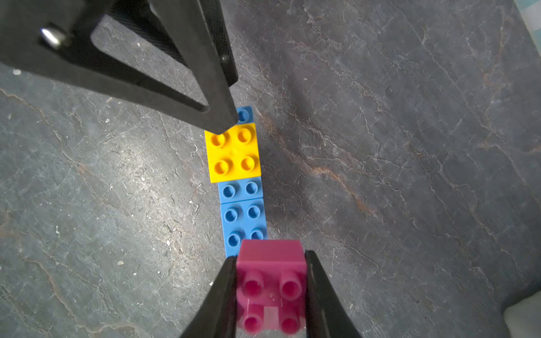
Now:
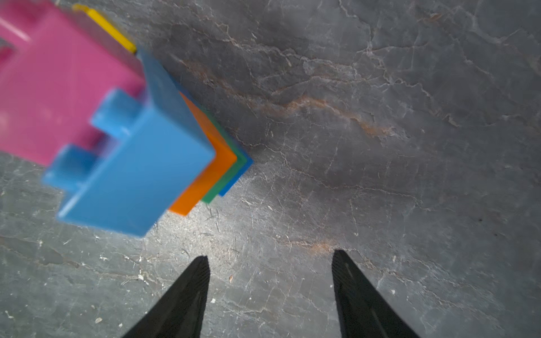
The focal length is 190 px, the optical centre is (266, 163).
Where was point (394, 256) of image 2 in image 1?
[351, 304]
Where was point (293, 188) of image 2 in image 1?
[299, 223]
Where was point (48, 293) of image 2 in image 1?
[95, 226]
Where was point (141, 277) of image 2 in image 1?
[168, 243]
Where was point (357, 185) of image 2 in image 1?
[341, 240]
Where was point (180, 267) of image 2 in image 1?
[199, 247]
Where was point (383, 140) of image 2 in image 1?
[367, 216]
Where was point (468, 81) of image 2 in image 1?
[430, 202]
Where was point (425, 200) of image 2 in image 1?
[384, 270]
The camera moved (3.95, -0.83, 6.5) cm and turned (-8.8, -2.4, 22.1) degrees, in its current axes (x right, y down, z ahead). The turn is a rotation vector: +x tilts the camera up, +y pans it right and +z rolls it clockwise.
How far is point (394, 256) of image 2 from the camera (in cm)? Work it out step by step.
Same point in image 1: (351, 304)
Lens distortion: small, but non-square pixels can throw off triangulation
Depth by eye ≈ 16.5 cm
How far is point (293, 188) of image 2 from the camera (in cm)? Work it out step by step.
Same point in image 1: (299, 223)
Lens distortion: small
Corrected for the turn = (299, 223) rotated by (8.8, 2.4, -22.1) degrees = (320, 176)
Disparity in x = 320 - 293 = 27 px
Pixels from centre = 320 - 266 = 54 px
Depth = (focal length × move right - pixels from centre × move ahead) / disparity = (190 × 3.95 - 54 × 6.5) / 27 = (750.5 - 351) / 27 = 399.5 / 27 = 14.8 cm
